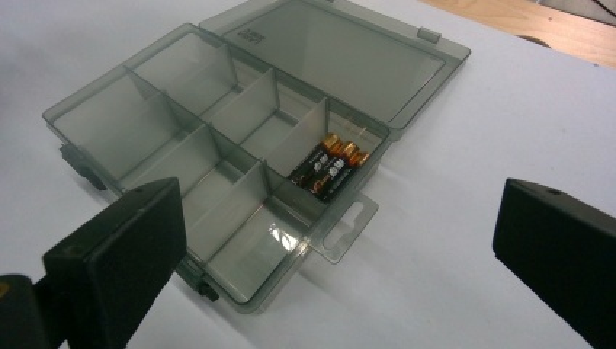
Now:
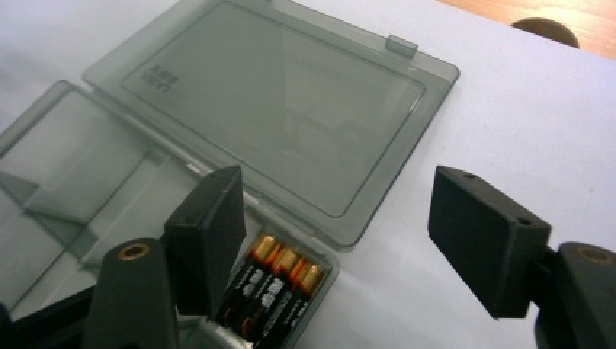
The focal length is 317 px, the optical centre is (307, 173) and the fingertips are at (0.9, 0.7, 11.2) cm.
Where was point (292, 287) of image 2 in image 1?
[351, 164]
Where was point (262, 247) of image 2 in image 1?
[329, 141]
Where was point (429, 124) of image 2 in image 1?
[447, 84]
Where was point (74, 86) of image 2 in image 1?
[199, 26]
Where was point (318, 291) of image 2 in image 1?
[367, 161]
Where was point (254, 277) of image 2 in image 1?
[323, 158]
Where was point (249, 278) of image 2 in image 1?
[319, 158]
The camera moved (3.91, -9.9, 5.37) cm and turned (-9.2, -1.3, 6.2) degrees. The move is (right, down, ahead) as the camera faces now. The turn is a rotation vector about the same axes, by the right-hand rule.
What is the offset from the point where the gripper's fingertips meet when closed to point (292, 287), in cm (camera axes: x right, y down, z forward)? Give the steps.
Same point in image 1: (351, 164)
Lens distortion: small
Without the rotation = (351, 164) rotated by (9.2, 1.3, -6.2) degrees = (355, 107)
Parallax in y = 107 - 287 = -180 px
Pixels from centre = 107 - 173 = -66 px
Depth = (focal length · move down - pixels from centre · move ahead) / parallax = (317 · (-9.9) - (-66) · 5.37) / (-180) = (-3138.3 - (-354.42)) / (-180) = -2783.88 / (-180) = 15.5 cm
Right of the camera = (x - centre x) · depth / focal length = (292 - 307) · 15.5 / 317 = -0.7 cm
Down from the camera = (y - centre y) · depth / focal length = (287 - 173) · 15.5 / 317 = 5.6 cm
From the fingertips = (right, down, depth) - fingertips = (-0.7, 5.6, 15.5) - (0.9, 0.7, 11.2) = (-1.6, 4.9, 4.3) cm
Between the fingers? no
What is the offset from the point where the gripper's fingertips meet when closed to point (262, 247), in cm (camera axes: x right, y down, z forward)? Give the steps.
Same point in image 1: (329, 141)
Lens distortion: small
Without the rotation = (329, 141) rotated by (9.2, 1.3, -6.2) degrees = (331, 86)
Parallax in y = 86 - 247 = -161 px
Pixels from centre = 86 - 173 = -87 px
Depth = (focal length · move down - pixels from centre · move ahead) / parallax = (317 · (-9.9) - (-87) · 5.37) / (-161) = (-3138.3 - (-467.19)) / (-161) = -2671.11 / (-161) = 16.6 cm
Right of the camera = (x - centre x) · depth / focal length = (262 - 307) · 16.6 / 317 = -2.4 cm
Down from the camera = (y - centre y) · depth / focal length = (247 - 173) · 16.6 / 317 = 3.9 cm
From the fingertips = (right, down, depth) - fingertips = (-2.4, 3.9, 16.6) - (0.9, 0.7, 11.2) = (-3.3, 3.2, 5.4) cm
Between the fingers? no
